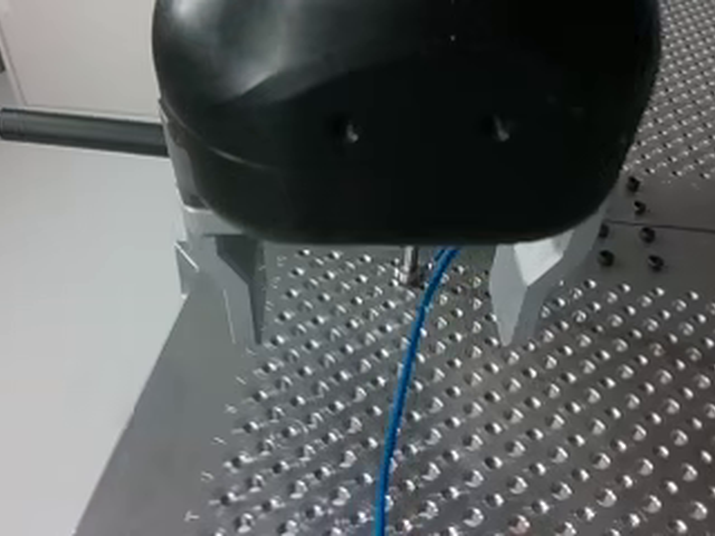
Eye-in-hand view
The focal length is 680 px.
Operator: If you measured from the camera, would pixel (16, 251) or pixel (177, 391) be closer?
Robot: pixel (177, 391)
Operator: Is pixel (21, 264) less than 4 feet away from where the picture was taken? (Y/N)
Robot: N.
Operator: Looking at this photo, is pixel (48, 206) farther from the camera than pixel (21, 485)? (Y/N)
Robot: Y.
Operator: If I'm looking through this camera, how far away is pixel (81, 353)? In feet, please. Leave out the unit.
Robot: 4.3
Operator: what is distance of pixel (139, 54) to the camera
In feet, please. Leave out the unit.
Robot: 5.8
